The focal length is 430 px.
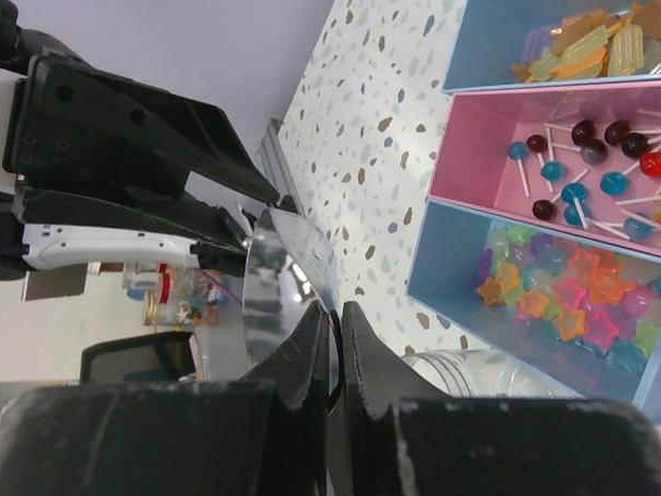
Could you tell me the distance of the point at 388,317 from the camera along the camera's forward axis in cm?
44.5

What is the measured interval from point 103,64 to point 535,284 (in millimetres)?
681

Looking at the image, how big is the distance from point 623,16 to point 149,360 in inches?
61.55

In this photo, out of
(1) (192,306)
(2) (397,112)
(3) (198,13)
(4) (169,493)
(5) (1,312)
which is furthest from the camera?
(5) (1,312)

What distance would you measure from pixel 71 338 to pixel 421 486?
2657mm

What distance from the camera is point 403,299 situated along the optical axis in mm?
427

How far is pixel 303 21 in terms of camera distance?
2.221 ft

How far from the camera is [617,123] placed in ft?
0.827

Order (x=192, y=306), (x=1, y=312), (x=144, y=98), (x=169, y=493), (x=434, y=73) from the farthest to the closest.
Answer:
(x=1, y=312), (x=192, y=306), (x=434, y=73), (x=144, y=98), (x=169, y=493)

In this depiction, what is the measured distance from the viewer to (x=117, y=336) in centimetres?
235.2

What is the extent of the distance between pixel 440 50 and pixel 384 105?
0.299ft

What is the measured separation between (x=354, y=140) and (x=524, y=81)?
0.259 m

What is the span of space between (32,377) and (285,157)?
7.067 ft

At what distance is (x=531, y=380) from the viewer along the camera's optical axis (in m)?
0.265

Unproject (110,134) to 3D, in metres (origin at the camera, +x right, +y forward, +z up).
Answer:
(-0.114, 0.223, 0.059)

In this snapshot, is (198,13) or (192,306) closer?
(198,13)

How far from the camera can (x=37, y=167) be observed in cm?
21.8

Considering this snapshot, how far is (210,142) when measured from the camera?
252 mm

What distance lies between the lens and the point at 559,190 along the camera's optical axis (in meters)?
0.289

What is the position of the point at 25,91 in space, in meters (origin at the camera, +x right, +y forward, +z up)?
(-0.140, 0.198, 0.072)

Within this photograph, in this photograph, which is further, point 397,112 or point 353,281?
point 353,281

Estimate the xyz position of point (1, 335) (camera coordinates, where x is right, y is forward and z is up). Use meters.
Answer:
(-1.626, 2.116, -0.435)

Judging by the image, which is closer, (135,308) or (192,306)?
(192,306)
